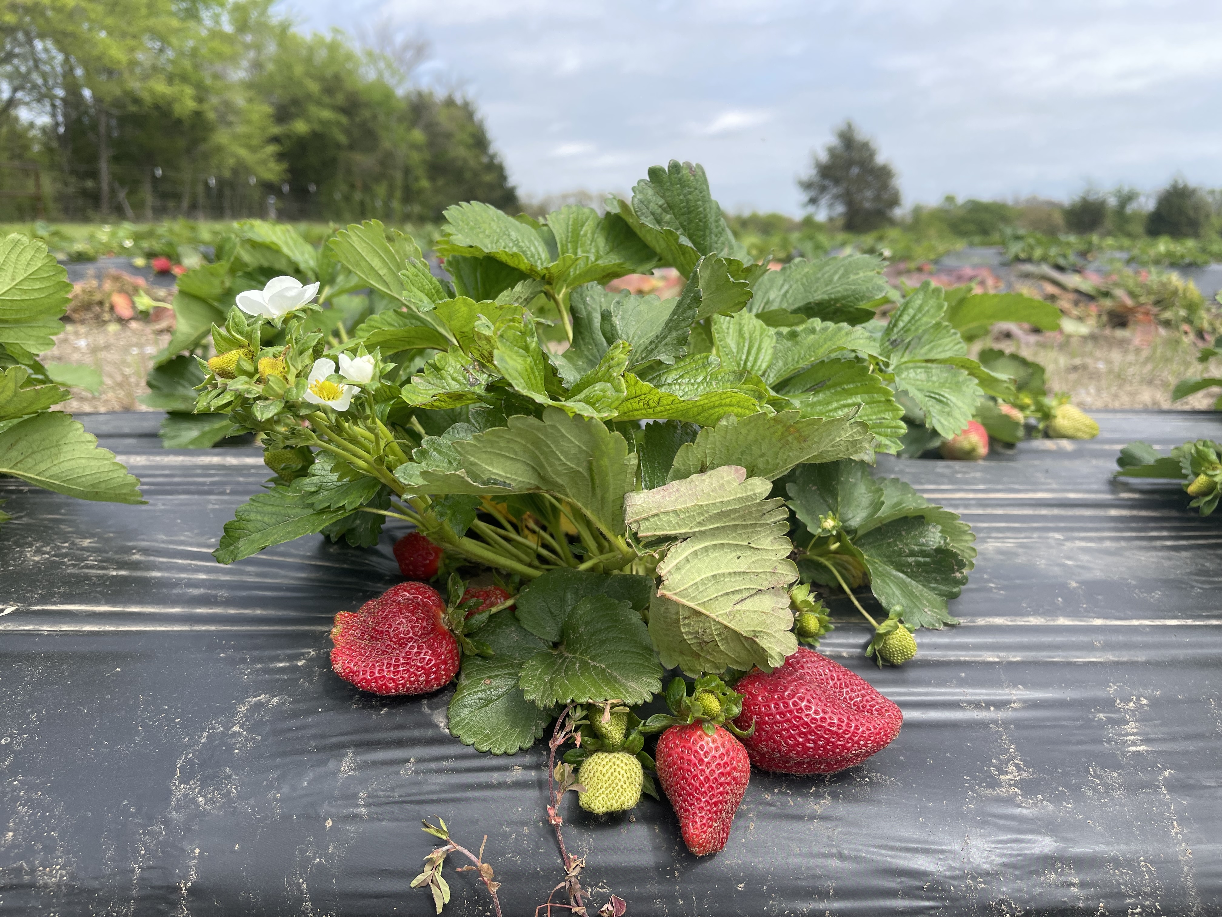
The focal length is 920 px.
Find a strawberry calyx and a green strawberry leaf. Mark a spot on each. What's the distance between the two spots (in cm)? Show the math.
Strawberry calyx: pixel (700, 707), depth: about 29.9 cm
Green strawberry leaf: pixel (545, 464), depth: about 28.0 cm
Offset across the image: about 9.3 cm
Depth offset = 29.9 - 28.0 = 1.9 cm
Straight-line distance = sqrt(offset across the image^2 + depth offset^2) = sqrt(9.3^2 + 1.9^2) = 9.5 cm
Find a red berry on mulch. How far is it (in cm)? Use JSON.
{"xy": [396, 643], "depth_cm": 32.9}
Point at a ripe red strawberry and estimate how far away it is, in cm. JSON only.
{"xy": [814, 717], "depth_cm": 30.5}
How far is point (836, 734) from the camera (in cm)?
30.6
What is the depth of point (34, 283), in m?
0.42
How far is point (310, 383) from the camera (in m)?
0.26
